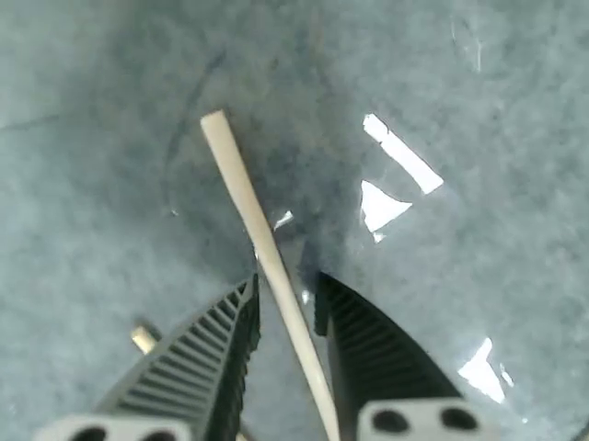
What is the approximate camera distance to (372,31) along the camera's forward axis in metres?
0.093

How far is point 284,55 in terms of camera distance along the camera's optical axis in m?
0.095

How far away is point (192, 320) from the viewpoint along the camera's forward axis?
0.103 meters

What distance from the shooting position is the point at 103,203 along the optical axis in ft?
0.362

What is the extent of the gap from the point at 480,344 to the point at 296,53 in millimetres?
110

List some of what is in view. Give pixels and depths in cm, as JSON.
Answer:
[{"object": "wooden chopstick", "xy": [268, 252], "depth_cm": 11.7}]

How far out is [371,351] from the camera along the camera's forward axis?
93 mm

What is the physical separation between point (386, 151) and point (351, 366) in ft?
0.175

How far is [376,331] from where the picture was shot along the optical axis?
0.324 feet

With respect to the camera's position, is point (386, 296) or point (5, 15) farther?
point (386, 296)

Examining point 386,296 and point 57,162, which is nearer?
point 57,162

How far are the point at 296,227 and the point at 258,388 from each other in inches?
2.58

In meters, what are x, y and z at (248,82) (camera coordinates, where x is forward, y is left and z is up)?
(0.097, 0.010, 0.033)

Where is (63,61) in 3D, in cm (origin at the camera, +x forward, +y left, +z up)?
(9.4, 5.2, 3.6)

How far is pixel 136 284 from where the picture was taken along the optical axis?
4.84 inches

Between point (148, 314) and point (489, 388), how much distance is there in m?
0.121

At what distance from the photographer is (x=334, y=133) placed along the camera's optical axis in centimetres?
10.4
